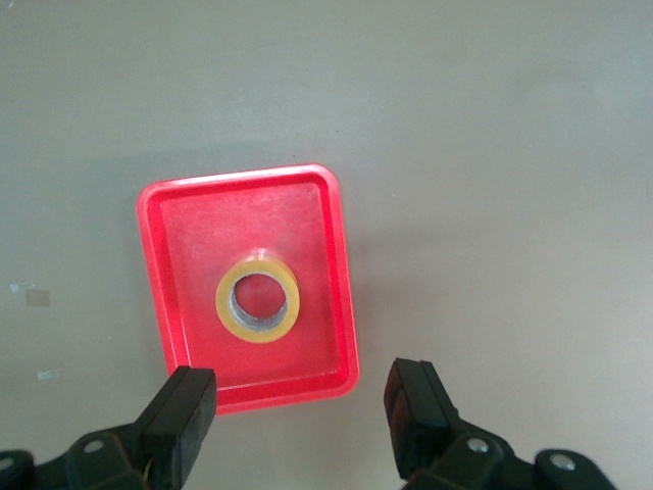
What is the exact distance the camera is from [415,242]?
0.577 meters

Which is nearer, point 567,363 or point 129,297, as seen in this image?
point 129,297

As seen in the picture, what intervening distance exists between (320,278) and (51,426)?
0.451m

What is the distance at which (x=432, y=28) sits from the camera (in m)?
0.532

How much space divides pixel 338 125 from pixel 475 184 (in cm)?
21.6

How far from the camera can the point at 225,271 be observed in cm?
56.0

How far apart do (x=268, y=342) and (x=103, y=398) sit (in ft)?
0.838

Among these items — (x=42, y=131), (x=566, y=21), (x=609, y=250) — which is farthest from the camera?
(x=609, y=250)

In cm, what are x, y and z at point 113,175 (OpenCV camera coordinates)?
(-28.9, -9.6, 52.7)

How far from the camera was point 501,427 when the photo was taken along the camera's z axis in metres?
0.640

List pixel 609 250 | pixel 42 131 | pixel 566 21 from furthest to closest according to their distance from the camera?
1. pixel 609 250
2. pixel 566 21
3. pixel 42 131

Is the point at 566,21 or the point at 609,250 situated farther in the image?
the point at 609,250

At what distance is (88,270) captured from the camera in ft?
1.781

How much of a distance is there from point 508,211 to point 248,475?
567 millimetres

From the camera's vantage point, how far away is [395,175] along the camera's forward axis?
55.9cm

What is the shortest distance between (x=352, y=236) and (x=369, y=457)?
35.8cm

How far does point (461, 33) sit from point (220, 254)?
1.481 ft

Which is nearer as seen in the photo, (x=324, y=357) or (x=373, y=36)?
(x=373, y=36)

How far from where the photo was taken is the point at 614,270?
2.005ft

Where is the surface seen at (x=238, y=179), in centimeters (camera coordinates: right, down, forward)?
(-12.0, -8.9, 52.3)

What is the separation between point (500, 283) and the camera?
59.8 centimetres

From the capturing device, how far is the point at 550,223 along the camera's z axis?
0.590 meters

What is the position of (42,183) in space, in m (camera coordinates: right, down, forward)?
(-0.381, -0.084, 0.520)
